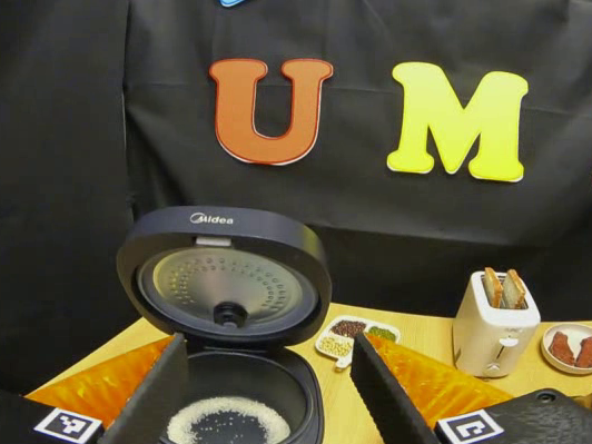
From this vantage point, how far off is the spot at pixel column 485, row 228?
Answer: 764mm.
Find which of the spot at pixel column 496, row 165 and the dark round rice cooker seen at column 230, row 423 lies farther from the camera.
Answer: The spot at pixel column 496, row 165.
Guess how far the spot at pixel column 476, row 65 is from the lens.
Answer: 656mm.
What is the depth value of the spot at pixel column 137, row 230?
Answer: 290mm.
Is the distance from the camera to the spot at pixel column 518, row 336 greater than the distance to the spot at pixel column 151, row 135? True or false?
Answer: False.
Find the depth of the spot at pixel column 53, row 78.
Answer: 651mm.
